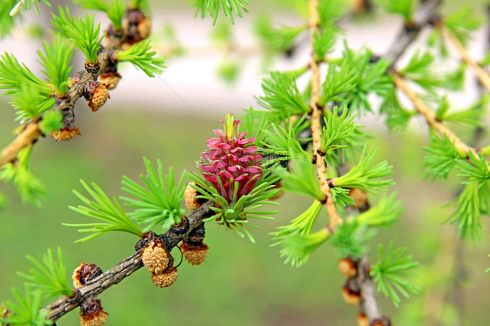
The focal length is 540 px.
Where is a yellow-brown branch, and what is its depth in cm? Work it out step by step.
Position in the image: (431, 116)
Opposite edges: (393, 73), (477, 156)
Apparent span = √((477 − 393)² + (156 − 73)²) = 118 px
Actual span ≈ 3.1 cm
Distance = focal length × actual span ÷ apparent span = 540 × 3.1 ÷ 118 = 14.2 cm
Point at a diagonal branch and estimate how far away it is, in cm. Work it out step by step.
Position in the image: (126, 265)
Opposite edges: (48, 317), (212, 211)
Apparent span = √((212 − 48)² + (317 − 211)²) = 195 px
Actual span ≈ 3.6 cm
Distance = focal length × actual span ÷ apparent span = 540 × 3.6 ÷ 195 = 10.0 cm
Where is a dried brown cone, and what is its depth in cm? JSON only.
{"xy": [155, 257], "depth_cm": 10.0}
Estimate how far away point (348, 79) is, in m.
0.119
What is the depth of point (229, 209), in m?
0.099
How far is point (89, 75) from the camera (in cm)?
10.8
